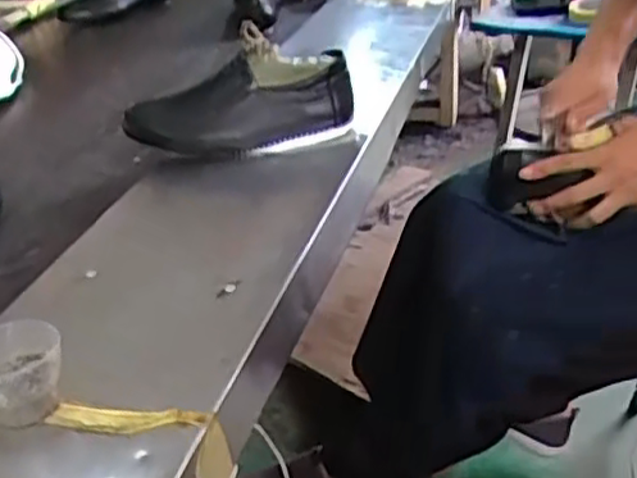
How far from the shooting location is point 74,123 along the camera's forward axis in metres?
1.062

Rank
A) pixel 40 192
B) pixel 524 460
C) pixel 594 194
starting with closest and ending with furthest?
pixel 594 194 → pixel 40 192 → pixel 524 460

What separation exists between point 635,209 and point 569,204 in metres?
0.069

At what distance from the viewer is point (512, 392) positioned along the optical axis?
0.984 m

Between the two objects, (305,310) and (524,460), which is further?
(524,460)

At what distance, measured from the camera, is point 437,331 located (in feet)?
3.198

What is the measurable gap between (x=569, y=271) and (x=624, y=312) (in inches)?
2.82

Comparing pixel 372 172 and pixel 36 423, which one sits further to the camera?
pixel 372 172

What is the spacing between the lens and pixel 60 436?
1.680 feet

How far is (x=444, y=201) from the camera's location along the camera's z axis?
3.184ft

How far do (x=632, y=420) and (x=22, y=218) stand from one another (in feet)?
3.173

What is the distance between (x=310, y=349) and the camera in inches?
59.04

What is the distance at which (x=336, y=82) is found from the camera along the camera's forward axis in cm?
88.5

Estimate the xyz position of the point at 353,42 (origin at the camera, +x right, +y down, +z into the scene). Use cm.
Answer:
(6.0, -34.5, 139.4)

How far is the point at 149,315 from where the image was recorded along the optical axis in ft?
2.298

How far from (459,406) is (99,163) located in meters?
0.560

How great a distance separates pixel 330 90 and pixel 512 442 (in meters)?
0.664

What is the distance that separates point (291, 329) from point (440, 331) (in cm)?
33.6

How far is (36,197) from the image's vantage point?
1.006 m

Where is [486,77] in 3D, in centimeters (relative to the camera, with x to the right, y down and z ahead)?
(49.7, -48.0, 237.7)

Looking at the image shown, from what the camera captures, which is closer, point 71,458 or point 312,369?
point 71,458

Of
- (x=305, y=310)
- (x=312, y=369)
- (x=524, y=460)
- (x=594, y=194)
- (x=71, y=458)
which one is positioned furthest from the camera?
(x=312, y=369)

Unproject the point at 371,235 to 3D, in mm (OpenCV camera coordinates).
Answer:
(113, -9, 1731)
